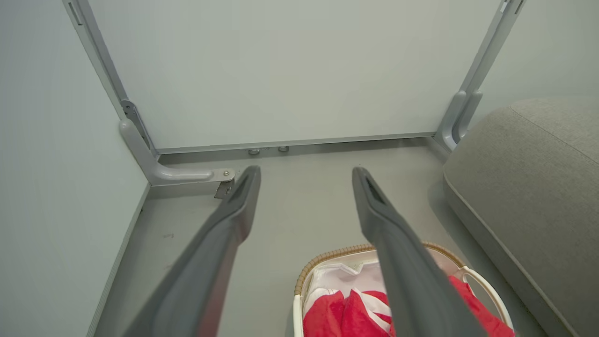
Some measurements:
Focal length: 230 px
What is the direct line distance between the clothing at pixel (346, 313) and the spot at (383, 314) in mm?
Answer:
Around 72mm
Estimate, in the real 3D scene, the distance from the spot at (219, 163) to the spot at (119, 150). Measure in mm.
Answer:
Around 319mm
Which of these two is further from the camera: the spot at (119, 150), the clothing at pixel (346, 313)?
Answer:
The spot at (119, 150)
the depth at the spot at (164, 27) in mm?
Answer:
Around 469mm
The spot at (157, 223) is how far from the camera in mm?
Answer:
Around 572mm
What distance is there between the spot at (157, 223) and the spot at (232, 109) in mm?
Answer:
Around 359mm
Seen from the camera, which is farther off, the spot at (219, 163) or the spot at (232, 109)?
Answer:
The spot at (219, 163)
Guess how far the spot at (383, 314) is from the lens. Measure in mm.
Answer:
Around 366mm
